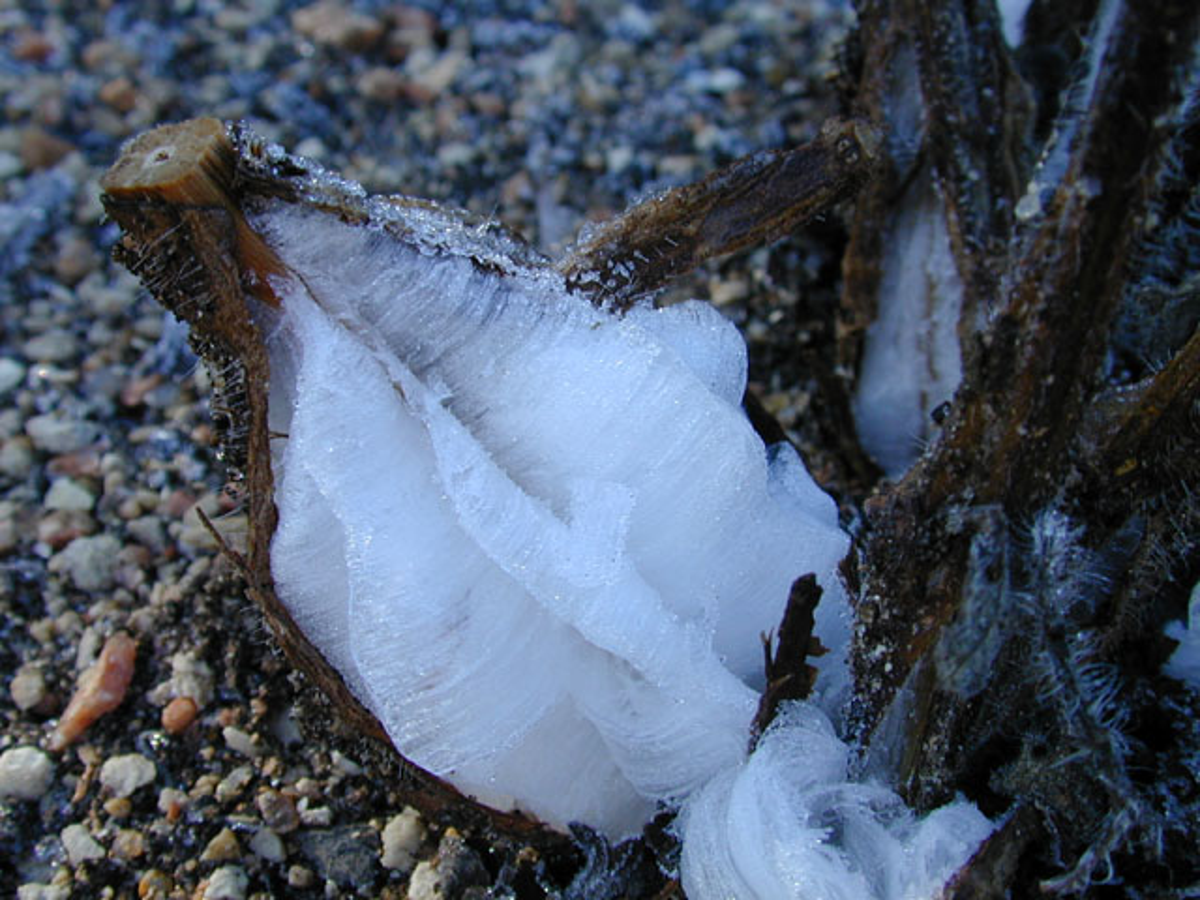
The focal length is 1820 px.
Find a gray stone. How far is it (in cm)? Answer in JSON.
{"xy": [342, 854], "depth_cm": 16.8}
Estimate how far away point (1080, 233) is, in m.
0.131
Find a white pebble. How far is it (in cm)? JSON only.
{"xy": [59, 434], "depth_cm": 20.9}
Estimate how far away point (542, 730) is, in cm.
15.5
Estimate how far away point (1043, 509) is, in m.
0.141
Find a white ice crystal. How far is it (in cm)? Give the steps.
Location: (563, 557)
Endpoints: (254, 220), (884, 895)
Apparent span = √((884 − 254)² + (895 − 220)²) = 923 px
Real span ≈ 7.6 cm
Distance = focal length × real span / apparent span = 1820 × 7.6 / 923 = 15.0 cm
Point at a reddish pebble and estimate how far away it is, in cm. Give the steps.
Location: (98, 690)
Endpoints: (57, 749), (132, 638)
Apparent span = √((132 − 57)² + (749 − 638)²) = 134 px
Real span ≈ 1.3 cm
Distance = focal length × real span / apparent span = 1820 × 1.3 / 134 = 17.7 cm
